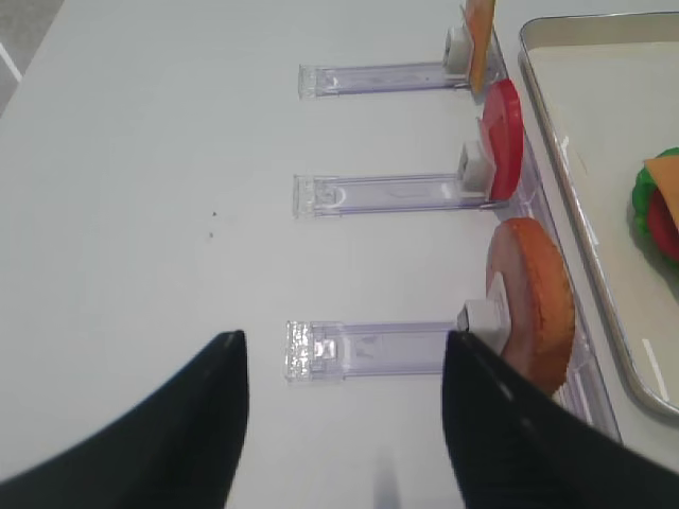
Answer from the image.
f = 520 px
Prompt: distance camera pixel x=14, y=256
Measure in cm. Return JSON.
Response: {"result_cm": 41.7}

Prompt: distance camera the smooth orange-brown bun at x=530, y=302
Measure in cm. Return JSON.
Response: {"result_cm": 23.5}

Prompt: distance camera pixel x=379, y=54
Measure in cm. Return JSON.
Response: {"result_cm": 53.2}

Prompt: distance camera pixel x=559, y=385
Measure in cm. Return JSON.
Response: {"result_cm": 24.2}

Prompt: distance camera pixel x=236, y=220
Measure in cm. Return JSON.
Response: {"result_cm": 41.7}

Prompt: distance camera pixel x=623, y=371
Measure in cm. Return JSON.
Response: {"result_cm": 31.0}

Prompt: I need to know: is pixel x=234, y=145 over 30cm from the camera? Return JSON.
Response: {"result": true}

